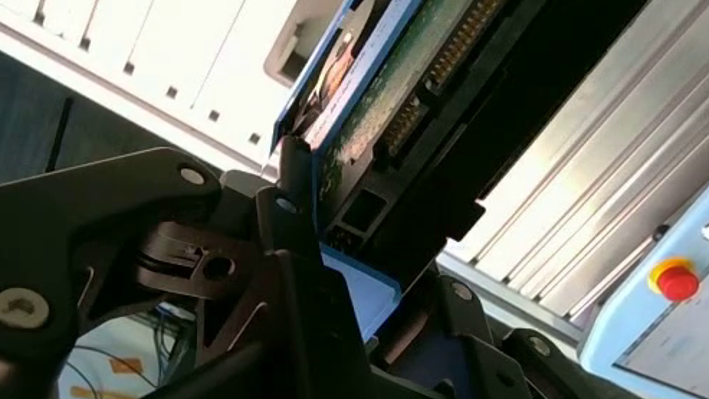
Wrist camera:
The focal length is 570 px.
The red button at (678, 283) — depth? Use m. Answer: I'd estimate 0.473 metres.
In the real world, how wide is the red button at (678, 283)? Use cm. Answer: Maybe 2.9 centimetres.
